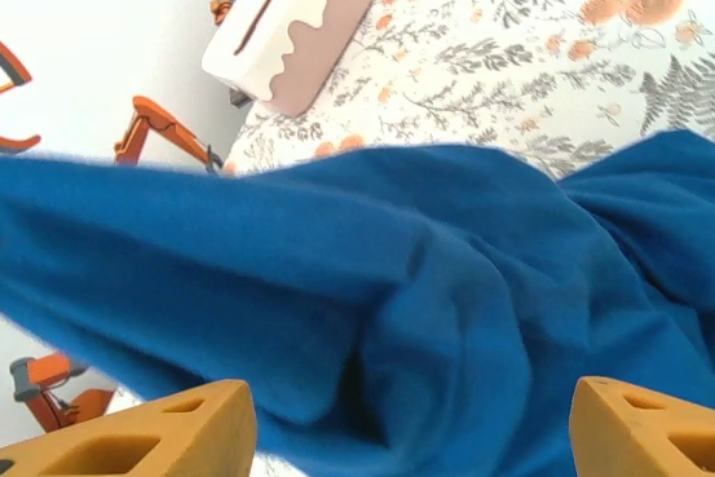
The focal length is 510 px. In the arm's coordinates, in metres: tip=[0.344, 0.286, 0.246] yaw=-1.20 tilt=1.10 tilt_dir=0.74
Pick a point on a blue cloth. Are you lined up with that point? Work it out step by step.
Blue cloth: at (413, 304)
Going straight down, the gripper lands at: (679, 467)
Offset right in the picture ~ -0.025 m
Offset up in the picture ~ 0.035 m
Picture right, in the arm's axes = (cos(yaw), sin(yaw)) = (cos(-1.20), sin(-1.20)) = (0.362, -0.932)
Picture up, in the arm's axes = (-sin(yaw), cos(yaw)) = (0.932, 0.362)
Move = offset right * picture right + offset up * picture up = -0.025 * (0.362, -0.932) + 0.035 * (0.932, 0.362) = (0.024, 0.036) m
Goal = tip + move = (0.344, 0.286) + (0.024, 0.036) = (0.368, 0.322) m
Length of the move = sqrt(0.024**2 + 0.036**2) = 0.043 m
Lined up (within 0.02 m)? 0.043 >= 0.02, so no
